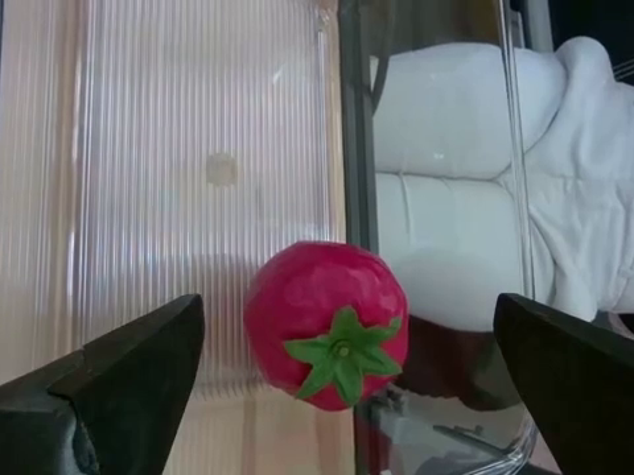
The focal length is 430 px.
If the goal is to close the gap to the green leafy cap at (346, 355), should the gripper travel up or down in the image? Answer: Down.
Say the robot moves its gripper 1 cm forward in the direction it's pointing. Would the fingertips end up short of where they'd be level with the green leafy cap at (346, 355)? Return a boolean. Answer: True
Would reaching the red fruit at (325, 308) require the gripper fingertips to move farther than 6 cm in a straight line? Return a boolean. Answer: False
